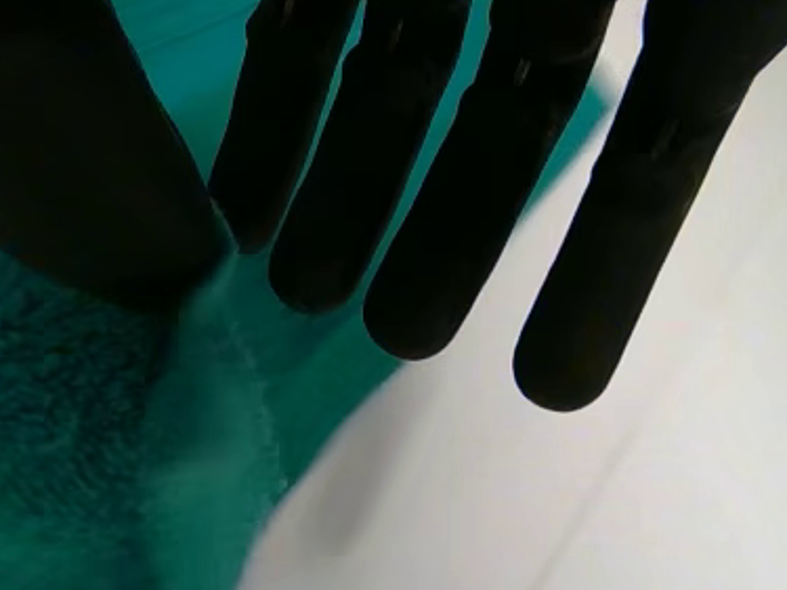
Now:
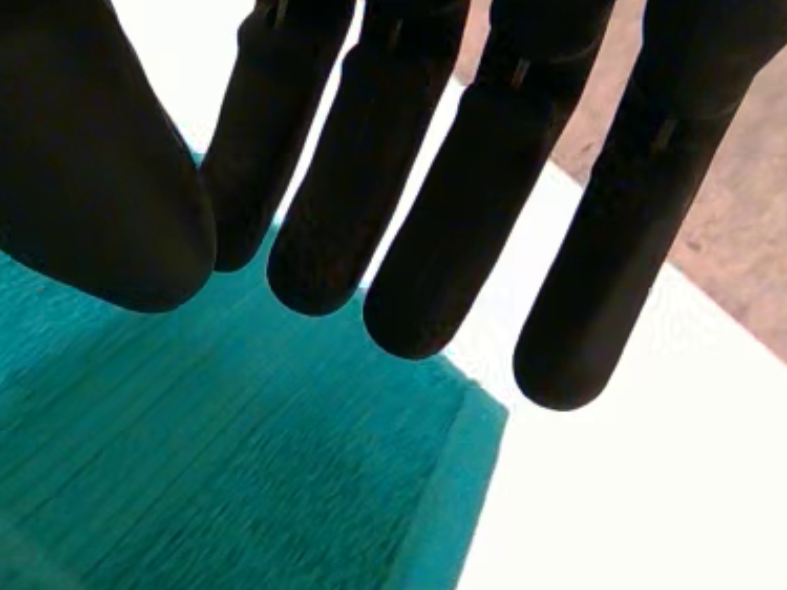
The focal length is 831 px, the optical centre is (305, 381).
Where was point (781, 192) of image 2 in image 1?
out of view
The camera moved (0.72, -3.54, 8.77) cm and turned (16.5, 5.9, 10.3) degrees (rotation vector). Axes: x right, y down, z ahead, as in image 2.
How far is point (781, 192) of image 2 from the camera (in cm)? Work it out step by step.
In image 1: out of view, so can't triangulate
Depth: about 51.7 cm
